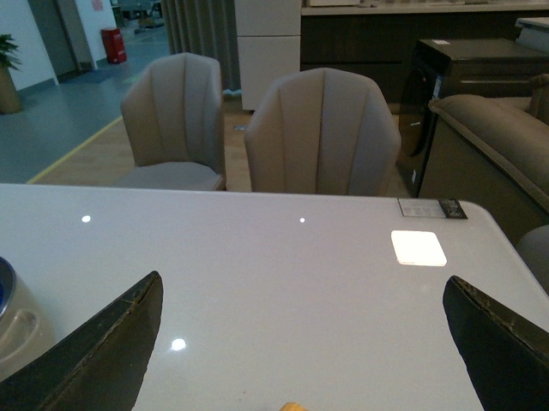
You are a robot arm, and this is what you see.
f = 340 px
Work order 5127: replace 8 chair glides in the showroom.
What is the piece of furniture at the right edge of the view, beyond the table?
A brown sofa or armchair
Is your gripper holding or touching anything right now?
No, the gripper is open and nothing is between its fingers.
Please compute the straight-line distance between the spot at pixel (144, 317) and the point at (433, 208). Tell me briefly.
Roughly 80.1 cm in a straight line.
What's the depth of the spot at pixel (206, 135) in this frame? Tell me briefly.
127.7 cm.
What's the camera's distance to the spot at pixel (143, 369)? Tell me briefly.
It's 8.9 cm away.
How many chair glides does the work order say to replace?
The work order says to replace 8 chair glides.
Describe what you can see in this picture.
A glossy white table stands in front of two padded chairs, with a brown sofa on the right, dark and light cabinets behind, and dark gripper fingers at the lower left and right.
Which is at less depth: the spot at pixel (120, 306) or the point at (433, 208)? Tell me briefly.
The spot at pixel (120, 306) is the nearer one.
